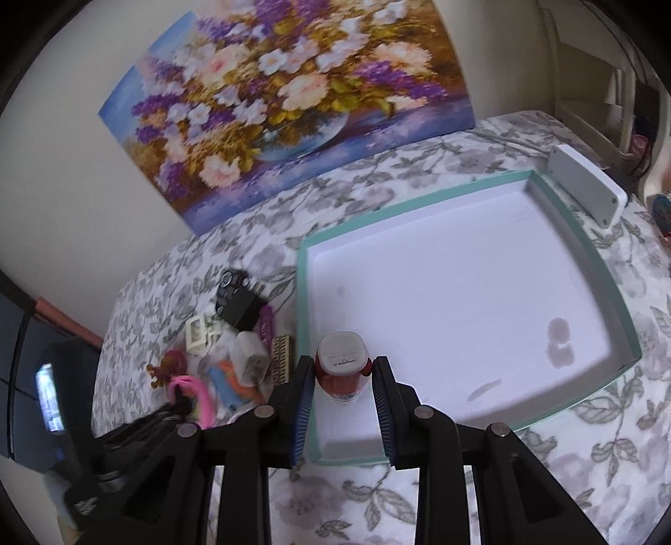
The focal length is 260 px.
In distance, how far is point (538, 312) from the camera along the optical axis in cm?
17.7

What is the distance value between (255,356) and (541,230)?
328 millimetres

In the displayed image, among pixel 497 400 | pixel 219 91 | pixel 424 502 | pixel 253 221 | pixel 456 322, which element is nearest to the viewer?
pixel 424 502

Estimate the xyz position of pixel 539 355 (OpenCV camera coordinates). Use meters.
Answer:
(0.165, 0.051, 0.162)

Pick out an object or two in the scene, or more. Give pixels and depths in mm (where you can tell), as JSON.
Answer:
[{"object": "teal tray", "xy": [587, 268]}, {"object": "red bottle", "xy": [342, 373], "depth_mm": 105}]

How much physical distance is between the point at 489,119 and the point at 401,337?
419mm

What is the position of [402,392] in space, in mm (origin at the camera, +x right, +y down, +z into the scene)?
(23, 36, 89)

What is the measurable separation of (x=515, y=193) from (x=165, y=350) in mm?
572

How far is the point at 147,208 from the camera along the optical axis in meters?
0.469

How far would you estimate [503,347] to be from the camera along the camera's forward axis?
180mm

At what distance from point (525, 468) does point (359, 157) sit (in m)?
0.436

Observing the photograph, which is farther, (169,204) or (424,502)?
(169,204)

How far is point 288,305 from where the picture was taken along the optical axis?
29.7cm

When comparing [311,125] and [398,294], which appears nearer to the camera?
[398,294]

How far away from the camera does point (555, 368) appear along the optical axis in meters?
0.150

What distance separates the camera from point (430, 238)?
0.843 ft

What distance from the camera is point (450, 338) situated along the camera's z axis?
0.669 ft

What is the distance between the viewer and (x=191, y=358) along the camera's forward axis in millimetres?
329
